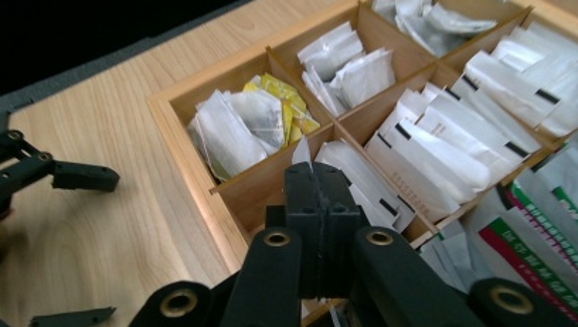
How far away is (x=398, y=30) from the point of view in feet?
0.617

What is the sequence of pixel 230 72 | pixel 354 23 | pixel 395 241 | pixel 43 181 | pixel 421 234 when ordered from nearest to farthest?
1. pixel 395 241
2. pixel 421 234
3. pixel 230 72
4. pixel 354 23
5. pixel 43 181

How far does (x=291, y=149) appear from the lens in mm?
154

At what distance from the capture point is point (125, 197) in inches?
9.23

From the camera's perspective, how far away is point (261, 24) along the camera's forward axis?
318 millimetres

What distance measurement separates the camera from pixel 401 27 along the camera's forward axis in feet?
0.647

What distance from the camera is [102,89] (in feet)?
0.970

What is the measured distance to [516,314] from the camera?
49 mm

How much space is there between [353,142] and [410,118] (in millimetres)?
41

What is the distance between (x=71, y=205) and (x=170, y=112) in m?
0.136

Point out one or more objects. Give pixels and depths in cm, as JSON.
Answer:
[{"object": "tea bag", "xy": [302, 153], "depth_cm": 15.1}]

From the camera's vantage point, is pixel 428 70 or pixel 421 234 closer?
pixel 421 234

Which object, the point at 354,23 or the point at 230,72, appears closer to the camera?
the point at 230,72

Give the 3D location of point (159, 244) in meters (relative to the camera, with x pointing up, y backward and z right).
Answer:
(-0.056, -0.213, -0.090)

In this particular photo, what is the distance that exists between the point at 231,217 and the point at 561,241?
13.0 cm

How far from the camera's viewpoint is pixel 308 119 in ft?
0.570

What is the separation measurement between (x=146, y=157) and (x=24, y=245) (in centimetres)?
10.7

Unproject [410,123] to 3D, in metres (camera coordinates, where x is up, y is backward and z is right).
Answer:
(0.020, -0.154, 0.060)
